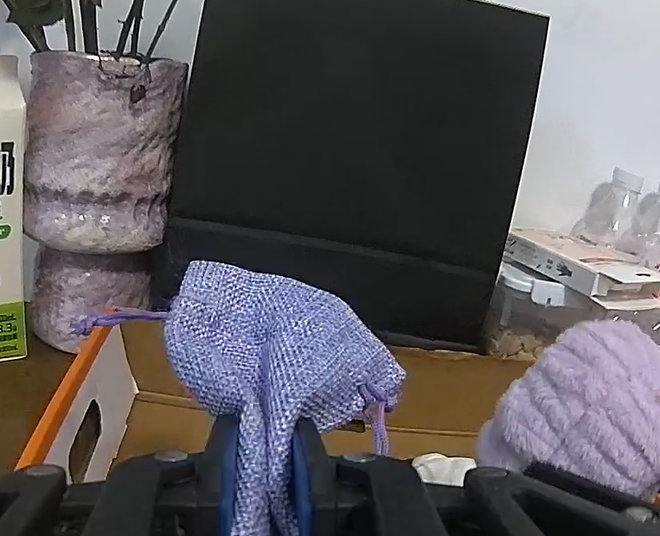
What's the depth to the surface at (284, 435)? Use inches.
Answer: 6
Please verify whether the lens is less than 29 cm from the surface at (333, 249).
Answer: Nope.
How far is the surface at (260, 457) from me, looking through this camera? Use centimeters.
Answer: 14
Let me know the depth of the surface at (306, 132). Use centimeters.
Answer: 42
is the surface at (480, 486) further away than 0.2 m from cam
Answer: Nope.
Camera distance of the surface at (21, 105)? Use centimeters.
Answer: 36
